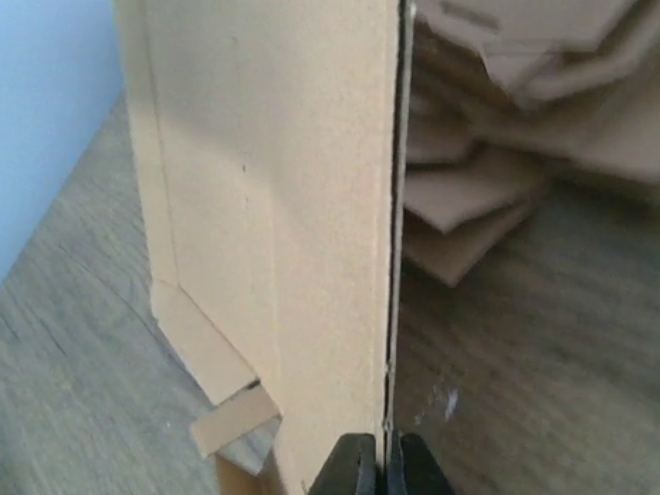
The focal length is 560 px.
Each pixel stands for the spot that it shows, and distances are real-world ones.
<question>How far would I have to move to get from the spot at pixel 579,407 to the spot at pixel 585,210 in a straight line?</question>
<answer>83 mm</answer>
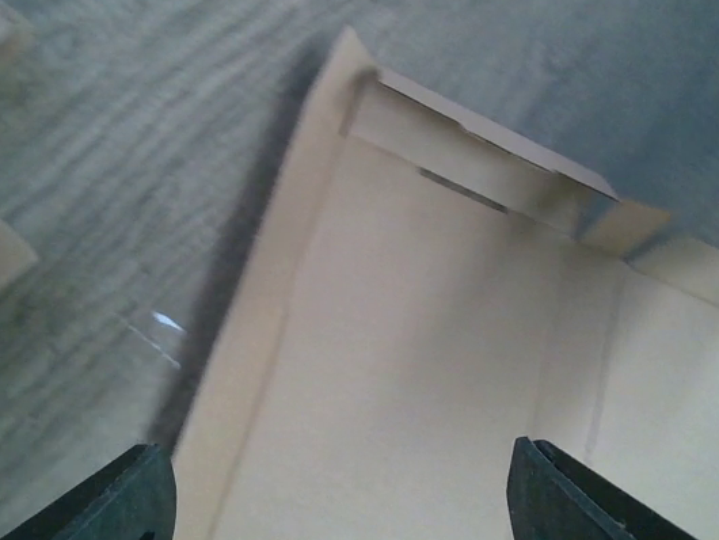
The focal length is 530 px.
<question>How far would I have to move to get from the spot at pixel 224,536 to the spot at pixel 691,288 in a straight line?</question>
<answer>275 mm</answer>
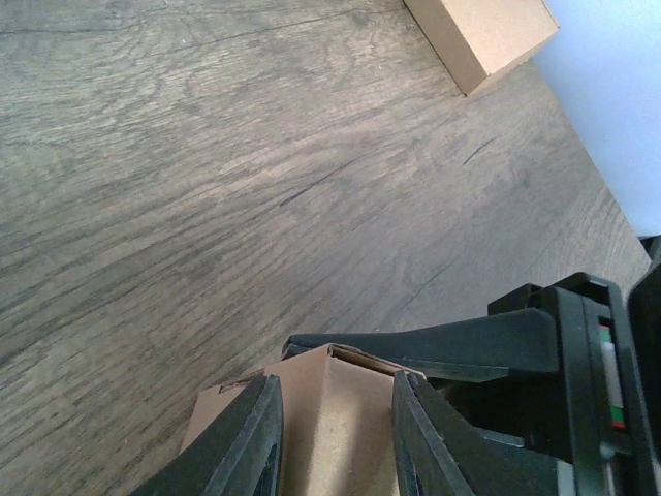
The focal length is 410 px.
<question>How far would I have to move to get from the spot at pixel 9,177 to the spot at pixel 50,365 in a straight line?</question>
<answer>87 mm</answer>
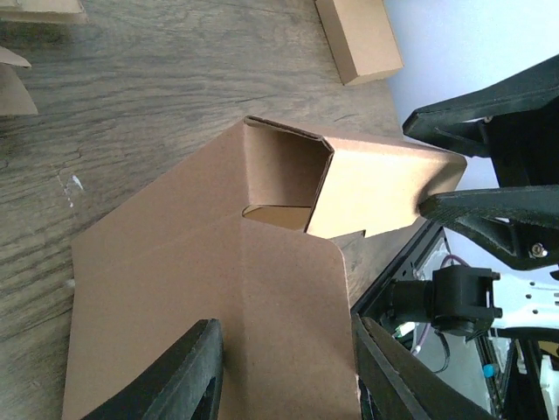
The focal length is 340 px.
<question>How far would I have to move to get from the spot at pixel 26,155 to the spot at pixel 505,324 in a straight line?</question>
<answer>509 mm</answer>
